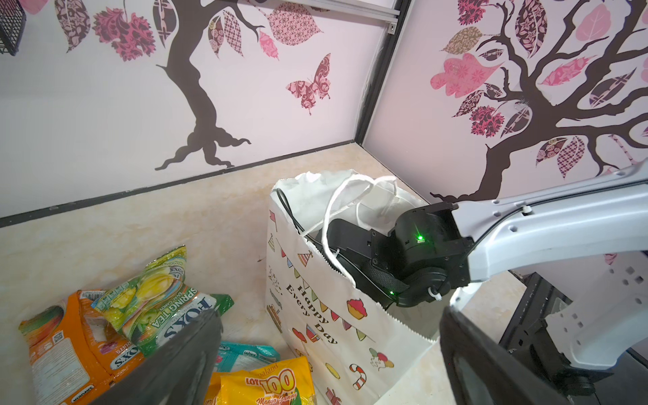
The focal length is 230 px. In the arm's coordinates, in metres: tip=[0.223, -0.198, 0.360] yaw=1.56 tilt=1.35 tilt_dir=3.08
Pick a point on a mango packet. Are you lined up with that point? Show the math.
Mango packet: pixel (267, 385)
Spot straight below the gripper: below the picture
Gap right in the picture: about -0.023 m
Gap up in the picture: about 0.037 m
Picture right, in the arm's axes = (cos(yaw), sin(yaw)) = (cos(1.56), sin(1.56)) = (0.011, 1.000)
Picture up, in the arm's axes = (-sin(yaw), cos(yaw)) = (-1.000, 0.011)
Move = gap right * picture right + gap up * picture up = -0.023 * (0.011, 1.000) + 0.037 * (-1.000, 0.011) = (-0.037, -0.023) m
Target = tip + move = (0.223, -0.198) + (-0.037, -0.023) = (0.186, -0.221) m
Length of the move = sqrt((-0.037)^2 + (-0.023)^2) = 0.044 m
Lined up (within 0.02 m)? 0.044 >= 0.02, so no
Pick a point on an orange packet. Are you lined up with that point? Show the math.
Orange packet: pixel (59, 350)
Spot straight below the gripper: below the picture
Gap right in the picture: about -0.294 m
Gap up in the picture: about 0.070 m
Picture right, in the arm's axes = (cos(yaw), sin(yaw)) = (cos(1.56), sin(1.56)) = (0.011, 1.000)
Picture up, in the arm's axes = (-sin(yaw), cos(yaw)) = (-1.000, 0.011)
Move = gap right * picture right + gap up * picture up = -0.294 * (0.011, 1.000) + 0.070 * (-1.000, 0.011) = (-0.073, -0.293) m
Target = tip + move = (0.223, -0.198) + (-0.073, -0.293) = (0.150, -0.491) m
Length of the move = sqrt((-0.073)^2 + (-0.293)^2) = 0.302 m
Lined up (within 0.02 m)? 0.302 >= 0.02, so no
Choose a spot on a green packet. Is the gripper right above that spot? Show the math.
Green packet: pixel (158, 298)
Spot straight below the gripper: below the picture
Gap right in the picture: about -0.201 m
Gap up in the picture: about 0.130 m
Picture right, in the arm's axes = (cos(yaw), sin(yaw)) = (cos(1.56), sin(1.56)) = (0.011, 1.000)
Picture up, in the arm's axes = (-sin(yaw), cos(yaw)) = (-1.000, 0.011)
Move = gap right * picture right + gap up * picture up = -0.201 * (0.011, 1.000) + 0.130 * (-1.000, 0.011) = (-0.132, -0.200) m
Target = tip + move = (0.223, -0.198) + (-0.132, -0.200) = (0.091, -0.398) m
Length of the move = sqrt((-0.132)^2 + (-0.200)^2) = 0.240 m
Lined up (within 0.02 m)? 0.240 >= 0.02, so no
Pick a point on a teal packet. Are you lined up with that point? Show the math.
Teal packet: pixel (245, 353)
Spot straight below the gripper: below the picture
Gap right in the picture: about -0.064 m
Gap up in the picture: about 0.085 m
Picture right, in the arm's axes = (cos(yaw), sin(yaw)) = (cos(1.56), sin(1.56)) = (0.011, 1.000)
Picture up, in the arm's axes = (-sin(yaw), cos(yaw)) = (-1.000, 0.011)
Move = gap right * picture right + gap up * picture up = -0.064 * (0.011, 1.000) + 0.085 * (-1.000, 0.011) = (-0.086, -0.063) m
Target = tip + move = (0.223, -0.198) + (-0.086, -0.063) = (0.137, -0.261) m
Length of the move = sqrt((-0.086)^2 + (-0.063)^2) = 0.107 m
Lined up (within 0.02 m)? 0.107 >= 0.02, so no
